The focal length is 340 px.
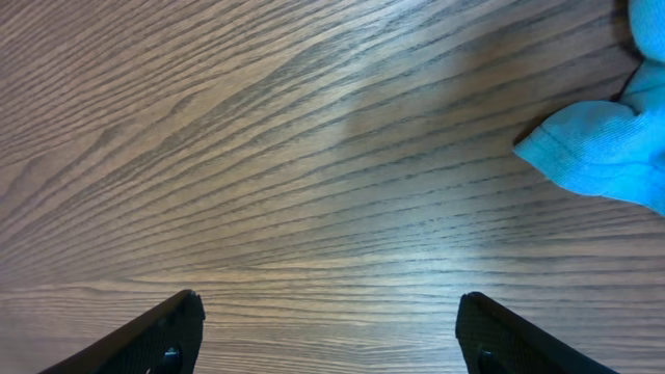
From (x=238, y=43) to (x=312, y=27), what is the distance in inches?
1.63

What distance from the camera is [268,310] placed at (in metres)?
0.25

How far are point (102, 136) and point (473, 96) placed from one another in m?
0.24

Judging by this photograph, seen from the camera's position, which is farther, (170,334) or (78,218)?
(78,218)

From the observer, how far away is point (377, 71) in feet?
0.51

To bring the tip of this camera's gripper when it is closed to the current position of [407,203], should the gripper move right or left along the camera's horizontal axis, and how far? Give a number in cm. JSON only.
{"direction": "right", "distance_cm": 4.2}

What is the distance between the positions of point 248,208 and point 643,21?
7.86 inches

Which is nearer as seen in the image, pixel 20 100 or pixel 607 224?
pixel 607 224

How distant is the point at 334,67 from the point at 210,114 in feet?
0.27

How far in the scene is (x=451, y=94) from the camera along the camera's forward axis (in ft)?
0.49

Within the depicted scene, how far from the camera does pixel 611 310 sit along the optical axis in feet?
0.55

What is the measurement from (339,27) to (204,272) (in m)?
0.20

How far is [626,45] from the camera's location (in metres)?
0.12

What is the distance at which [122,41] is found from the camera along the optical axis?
194 millimetres

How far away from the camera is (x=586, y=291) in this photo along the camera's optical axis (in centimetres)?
16.7

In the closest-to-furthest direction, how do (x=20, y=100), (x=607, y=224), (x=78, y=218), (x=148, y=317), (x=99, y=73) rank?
1. (x=148, y=317)
2. (x=607, y=224)
3. (x=99, y=73)
4. (x=20, y=100)
5. (x=78, y=218)

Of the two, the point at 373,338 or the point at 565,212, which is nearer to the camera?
the point at 565,212

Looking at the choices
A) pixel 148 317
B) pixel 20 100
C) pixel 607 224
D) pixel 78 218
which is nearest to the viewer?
pixel 148 317

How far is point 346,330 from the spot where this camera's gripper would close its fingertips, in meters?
0.15

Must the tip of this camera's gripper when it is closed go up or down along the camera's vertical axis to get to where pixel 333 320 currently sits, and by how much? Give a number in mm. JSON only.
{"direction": "down", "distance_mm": 59}

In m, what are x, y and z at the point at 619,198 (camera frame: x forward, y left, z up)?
(0.144, -0.126, -0.006)

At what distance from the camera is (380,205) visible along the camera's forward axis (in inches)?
7.25

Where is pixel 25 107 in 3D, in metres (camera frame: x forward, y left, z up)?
(0.246, 0.223, 0.057)

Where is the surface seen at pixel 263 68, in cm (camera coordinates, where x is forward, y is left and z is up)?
(17.3, 3.4, 6.1)

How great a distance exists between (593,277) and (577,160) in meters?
0.07

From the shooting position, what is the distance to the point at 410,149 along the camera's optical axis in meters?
0.17

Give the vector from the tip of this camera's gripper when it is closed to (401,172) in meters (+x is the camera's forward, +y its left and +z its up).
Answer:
(0.078, -0.037, 0.041)
